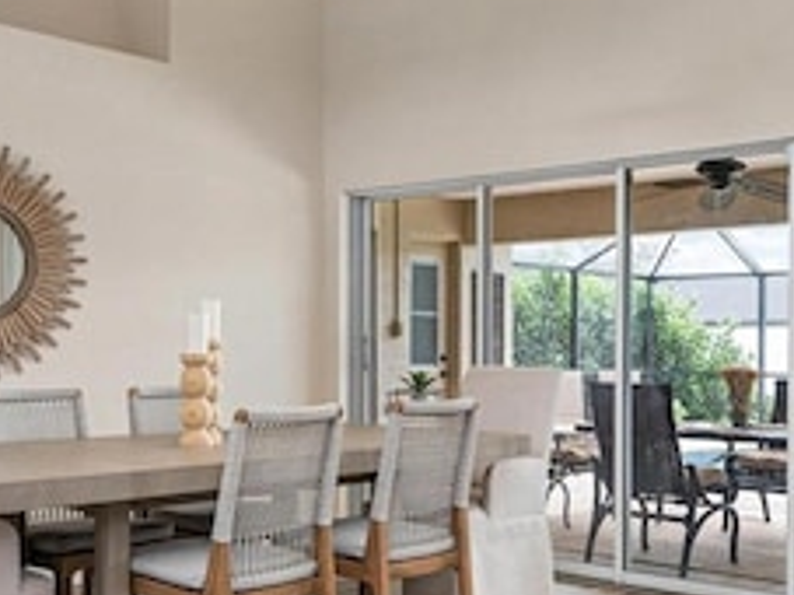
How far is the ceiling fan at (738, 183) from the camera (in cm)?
507.6
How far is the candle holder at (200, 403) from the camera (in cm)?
397.3
